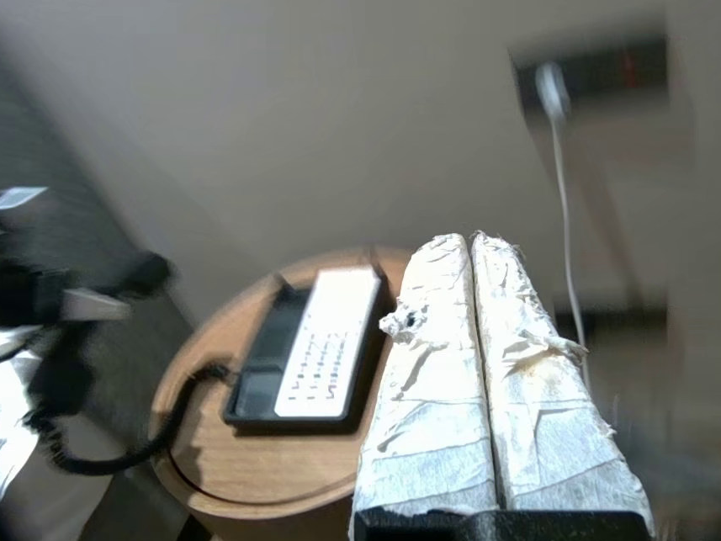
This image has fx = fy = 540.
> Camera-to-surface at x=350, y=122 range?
approx. 76.5 cm
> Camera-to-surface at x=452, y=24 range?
approx. 64.0 cm
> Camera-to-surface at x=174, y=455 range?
approx. 61.4 cm
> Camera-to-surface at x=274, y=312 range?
approx. 70.2 cm
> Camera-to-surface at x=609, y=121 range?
approx. 64.9 cm
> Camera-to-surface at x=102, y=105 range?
approx. 87.6 cm
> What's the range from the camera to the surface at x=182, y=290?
approx. 111.3 cm
